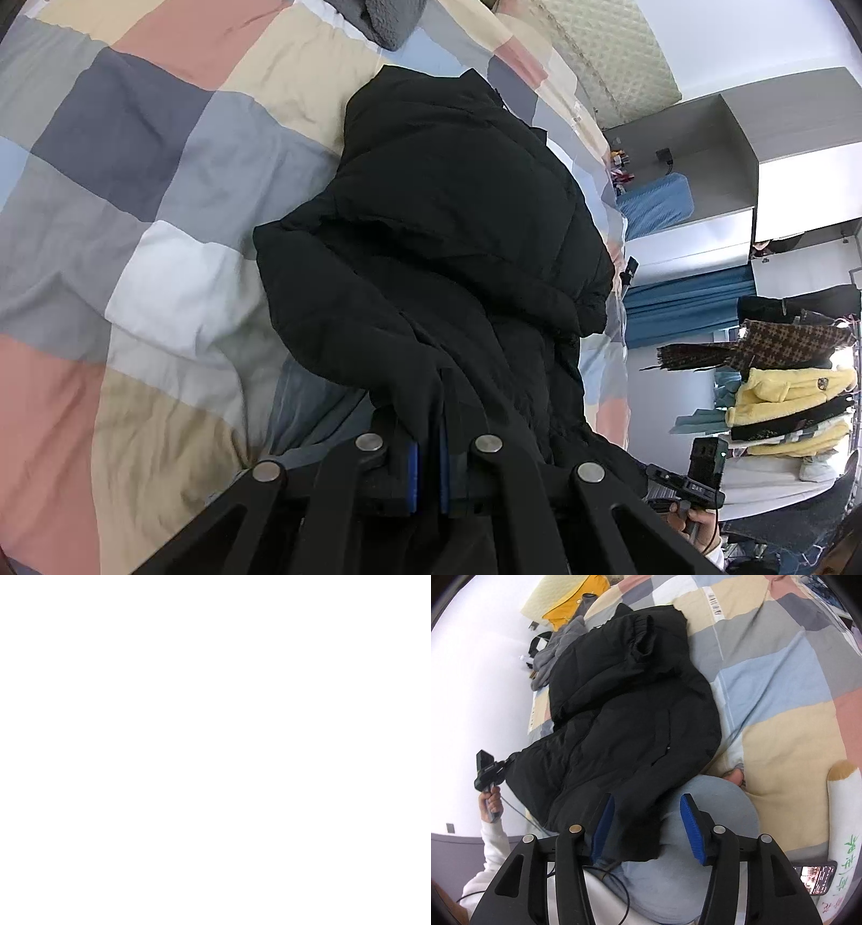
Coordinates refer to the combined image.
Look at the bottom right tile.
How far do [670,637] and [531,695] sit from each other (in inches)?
65.67

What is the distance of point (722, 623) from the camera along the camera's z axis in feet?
0.844

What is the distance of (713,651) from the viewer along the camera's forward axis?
0.269 meters

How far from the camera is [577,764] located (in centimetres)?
33.9

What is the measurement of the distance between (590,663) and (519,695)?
4.896ft

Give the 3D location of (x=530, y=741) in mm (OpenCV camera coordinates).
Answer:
(-719, -81, 859)

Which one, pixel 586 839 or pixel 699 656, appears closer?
pixel 586 839

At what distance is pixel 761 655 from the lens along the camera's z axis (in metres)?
0.208

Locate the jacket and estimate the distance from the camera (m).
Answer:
(625, 704), 0.320 m

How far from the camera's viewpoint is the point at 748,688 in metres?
0.228

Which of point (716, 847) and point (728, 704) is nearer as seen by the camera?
point (716, 847)

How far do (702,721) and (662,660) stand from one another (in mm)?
145

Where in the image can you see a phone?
[816,876]

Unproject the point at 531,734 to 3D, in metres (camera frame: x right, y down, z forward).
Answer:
(-0.707, -0.121, 0.857)

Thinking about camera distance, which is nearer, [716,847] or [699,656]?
[716,847]

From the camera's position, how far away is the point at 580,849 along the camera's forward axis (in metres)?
0.064

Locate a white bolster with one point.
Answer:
(843, 817)

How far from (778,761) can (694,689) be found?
0.601ft

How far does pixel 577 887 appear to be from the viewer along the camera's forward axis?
1.59 inches

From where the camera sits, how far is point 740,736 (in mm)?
235
